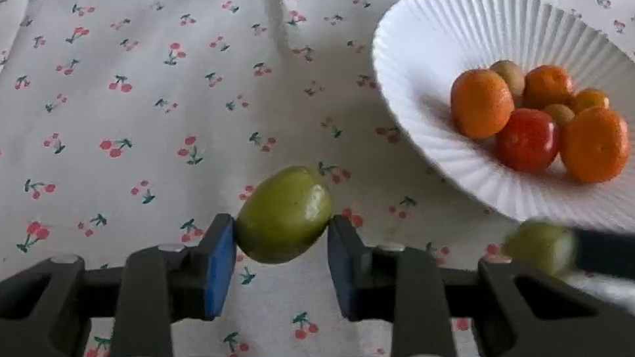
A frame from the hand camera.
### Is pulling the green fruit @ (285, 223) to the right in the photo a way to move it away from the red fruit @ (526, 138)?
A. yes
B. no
B

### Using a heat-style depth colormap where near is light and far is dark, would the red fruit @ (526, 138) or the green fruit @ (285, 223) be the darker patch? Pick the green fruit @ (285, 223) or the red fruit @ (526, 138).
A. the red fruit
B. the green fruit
A

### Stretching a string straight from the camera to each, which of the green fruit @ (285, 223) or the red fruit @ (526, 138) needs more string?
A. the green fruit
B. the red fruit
B

